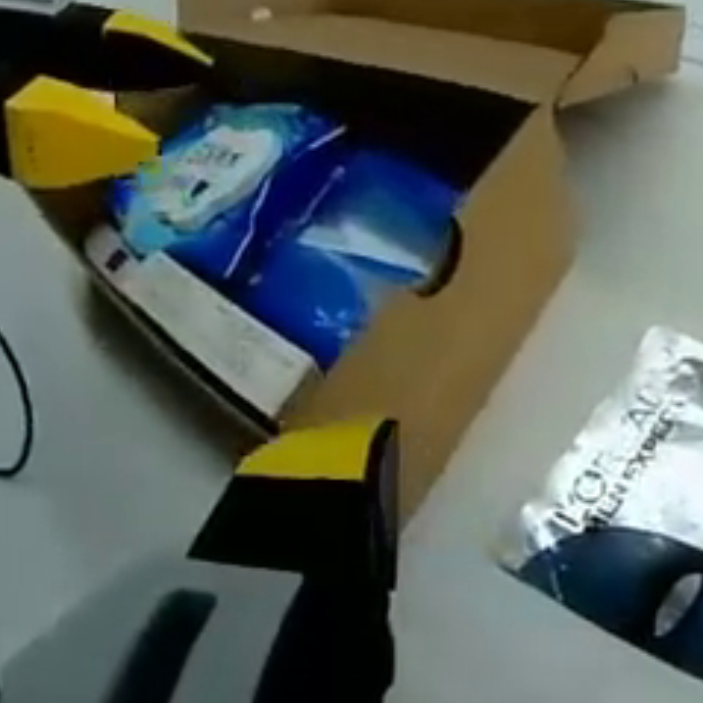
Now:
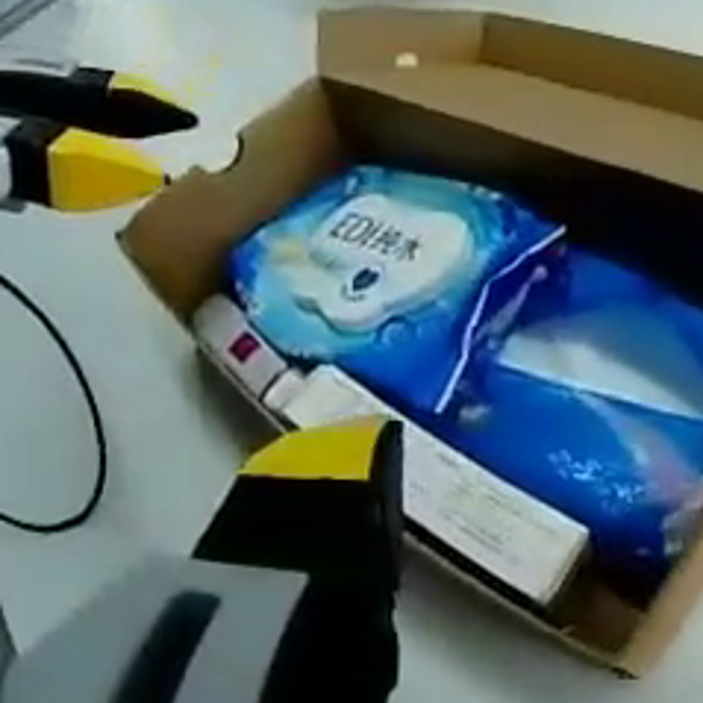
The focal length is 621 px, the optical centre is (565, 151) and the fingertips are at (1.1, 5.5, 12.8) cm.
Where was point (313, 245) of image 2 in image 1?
[174, 172]
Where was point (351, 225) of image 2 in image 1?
[202, 151]
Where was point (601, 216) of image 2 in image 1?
[384, 119]
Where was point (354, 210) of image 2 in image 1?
[207, 140]
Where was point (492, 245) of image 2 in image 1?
[289, 146]
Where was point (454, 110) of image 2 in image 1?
[271, 42]
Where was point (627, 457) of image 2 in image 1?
[363, 306]
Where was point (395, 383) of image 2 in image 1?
[205, 260]
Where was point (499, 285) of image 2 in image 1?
[288, 178]
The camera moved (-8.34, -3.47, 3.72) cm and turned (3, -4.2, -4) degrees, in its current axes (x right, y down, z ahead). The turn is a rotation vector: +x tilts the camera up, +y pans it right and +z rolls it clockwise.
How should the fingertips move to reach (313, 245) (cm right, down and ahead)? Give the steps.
Same point in image 1: (174, 172)
Lens distortion: too large to triangulate
Estimated depth ≈ 30.3 cm
Right of the camera ≈ -13.2 cm
Down from the camera ≈ 4.9 cm
From the fingertips = (right, down, depth) − fingertips = (-13.2, 4.9, 30.3) − (1.1, 5.5, 12.8) = (-14.3, -0.6, 17.5) cm
Would closing now pinch that exact spot? no
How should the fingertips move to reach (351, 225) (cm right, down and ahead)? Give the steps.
Same point in image 1: (202, 151)
Lens distortion: too large to triangulate
Estimated depth ≈ 30.4 cm
Right of the camera ≈ -11.0 cm
Down from the camera ≈ 3.8 cm
From the fingertips = (right, down, depth) − fingertips = (-11.0, 3.8, 30.4) − (1.1, 5.5, 12.8) = (-12.1, -1.7, 17.6) cm
Would closing now pinch that exact spot? no
